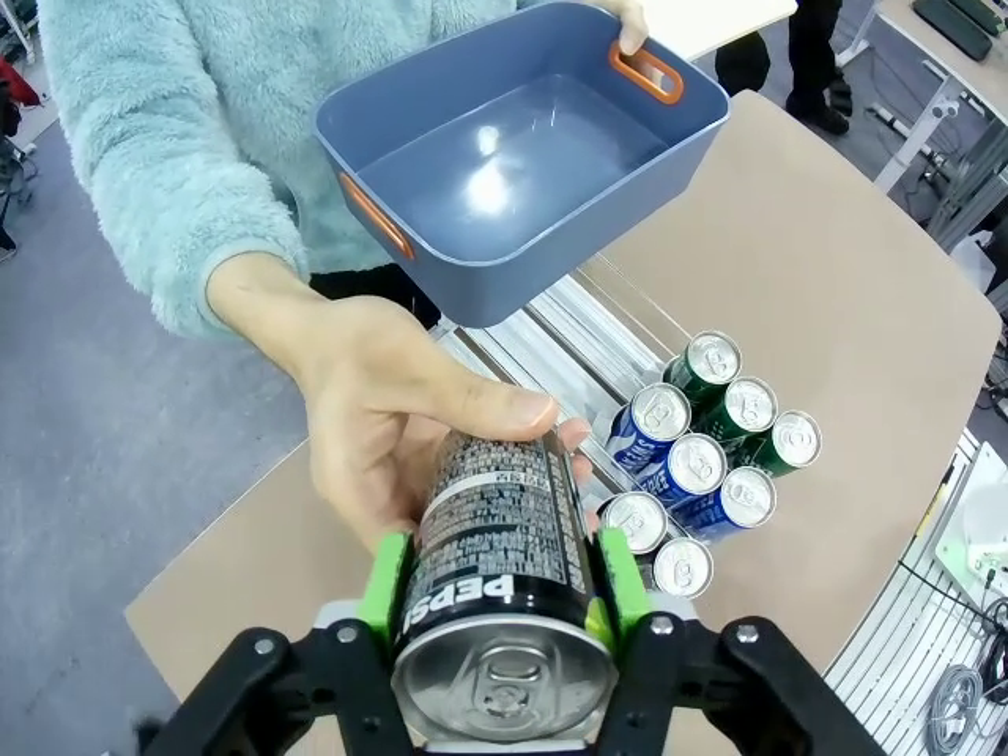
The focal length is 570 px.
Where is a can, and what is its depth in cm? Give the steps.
Location: (496, 542)
Endpoints: (404, 591), (594, 585)
Size in pixels = sqrt((594 - 404)^2 + (591 - 585)^2) = 190 px
Real size ≈ 4.1 cm
Distance = focal length * real size / size in pixels = 570 * 4.1 / 190 = 12.3 cm
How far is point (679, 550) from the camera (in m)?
0.436
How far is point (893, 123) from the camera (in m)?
2.079
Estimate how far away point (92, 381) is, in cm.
150.9
